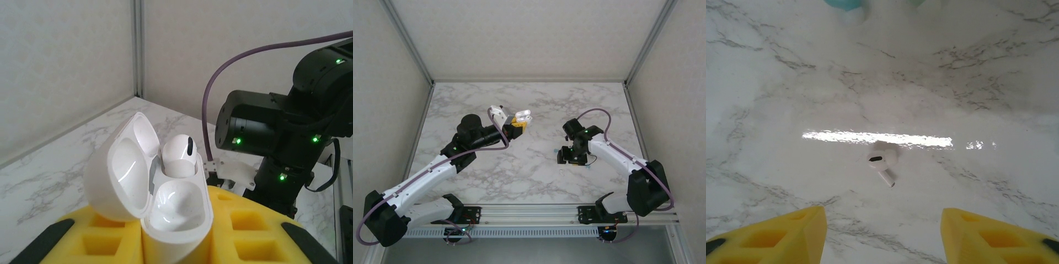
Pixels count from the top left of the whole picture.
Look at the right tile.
1. How far does the earbud located at (881, 163) lie from the point of view of this shot in m?
The camera is 0.155 meters from the earbud located at (881, 163).
